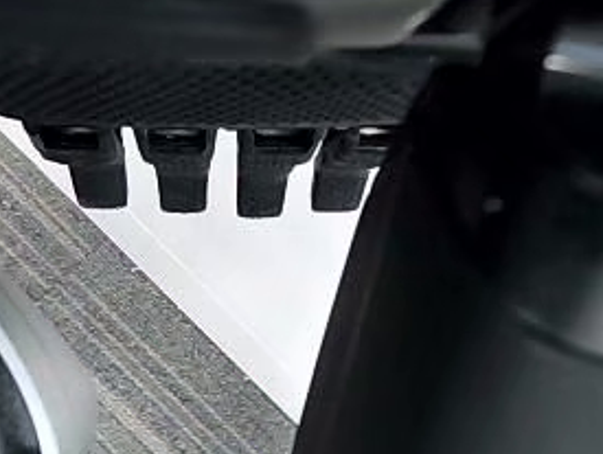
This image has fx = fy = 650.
Q1. How far off is the surface at column 571, row 246 from whoever took this picture? Use millimeters. Leave out the unit.
A1. 41

Q2. Out of the surface at column 64, row 248 and the surface at column 463, row 437, which is closer in?
A2. surface at column 463, row 437

Q3. In this photo, does the surface at column 380, row 77 lie less than 200 millimeters from the point the shot was taken from? Yes or no?
A3. yes

Q4. Camera distance of the surface at column 29, row 196? Use millimeters. Leave out the unit.
A4. 566

